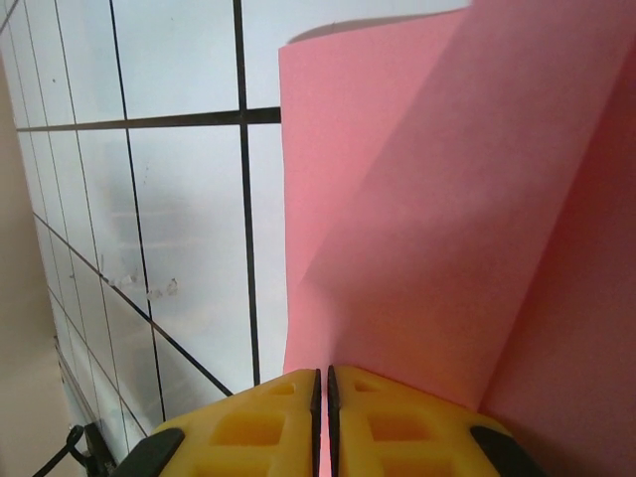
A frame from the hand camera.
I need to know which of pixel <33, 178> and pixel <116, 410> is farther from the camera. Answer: pixel <33, 178>
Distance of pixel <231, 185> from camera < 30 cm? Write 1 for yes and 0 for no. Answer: 1
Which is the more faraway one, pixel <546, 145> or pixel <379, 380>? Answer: pixel <379, 380>
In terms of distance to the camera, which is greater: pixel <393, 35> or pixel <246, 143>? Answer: pixel <246, 143>
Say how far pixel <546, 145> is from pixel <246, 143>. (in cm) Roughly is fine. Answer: 8
